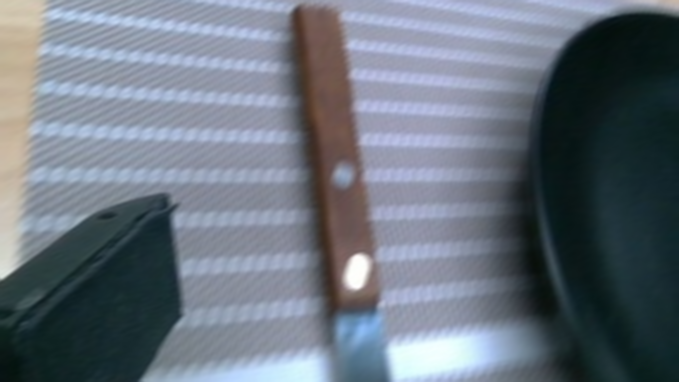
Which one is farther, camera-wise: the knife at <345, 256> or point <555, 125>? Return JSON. {"estimate": "point <555, 125>"}
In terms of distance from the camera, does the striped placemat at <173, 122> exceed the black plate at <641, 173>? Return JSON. {"estimate": false}
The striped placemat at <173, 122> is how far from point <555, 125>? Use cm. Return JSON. {"estimate_cm": 11.9}
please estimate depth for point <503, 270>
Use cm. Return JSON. {"estimate_cm": 16.4}
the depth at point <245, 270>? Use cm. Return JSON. {"estimate_cm": 14.0}
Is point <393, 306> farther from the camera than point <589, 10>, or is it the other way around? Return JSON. {"estimate": "point <589, 10>"}
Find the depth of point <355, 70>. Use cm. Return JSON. {"estimate_cm": 18.0}
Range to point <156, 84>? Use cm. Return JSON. {"estimate_cm": 15.6}
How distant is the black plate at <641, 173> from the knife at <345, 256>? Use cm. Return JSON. {"estimate_cm": 12.7}
